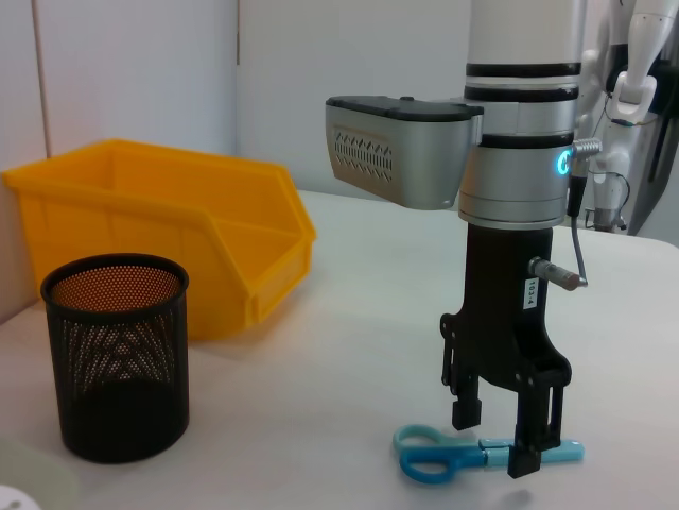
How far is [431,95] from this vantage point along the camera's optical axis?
33.63 inches

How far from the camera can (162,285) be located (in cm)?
42.2

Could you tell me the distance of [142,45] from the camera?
66.8cm

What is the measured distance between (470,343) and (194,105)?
0.56 m

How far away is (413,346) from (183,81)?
1.425 ft

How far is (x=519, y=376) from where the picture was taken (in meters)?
0.35

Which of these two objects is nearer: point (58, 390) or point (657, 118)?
point (58, 390)

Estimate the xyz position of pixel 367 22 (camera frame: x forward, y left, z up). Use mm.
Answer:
(841, -46, 304)

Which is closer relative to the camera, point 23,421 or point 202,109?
point 23,421

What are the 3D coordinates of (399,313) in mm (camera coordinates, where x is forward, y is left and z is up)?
(596, -62, -52)

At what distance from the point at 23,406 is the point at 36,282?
15.3cm

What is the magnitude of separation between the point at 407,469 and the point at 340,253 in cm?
35.0

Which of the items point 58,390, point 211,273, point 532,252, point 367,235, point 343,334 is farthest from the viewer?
point 367,235

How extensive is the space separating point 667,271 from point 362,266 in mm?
345

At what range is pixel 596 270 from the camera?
71.8 centimetres

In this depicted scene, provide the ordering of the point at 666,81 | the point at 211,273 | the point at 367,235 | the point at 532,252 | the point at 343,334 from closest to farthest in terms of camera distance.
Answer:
the point at 532,252 → the point at 211,273 → the point at 343,334 → the point at 367,235 → the point at 666,81

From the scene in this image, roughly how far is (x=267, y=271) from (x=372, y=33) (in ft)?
1.51

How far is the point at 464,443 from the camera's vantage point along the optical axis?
0.42 m

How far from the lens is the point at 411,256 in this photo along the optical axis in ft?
2.38

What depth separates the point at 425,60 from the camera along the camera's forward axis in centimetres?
83.9

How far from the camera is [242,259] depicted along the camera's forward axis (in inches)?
24.24

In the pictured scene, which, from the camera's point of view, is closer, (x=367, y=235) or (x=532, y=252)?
(x=532, y=252)

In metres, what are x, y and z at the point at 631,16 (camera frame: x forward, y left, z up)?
(1.848, -0.848, 0.684)
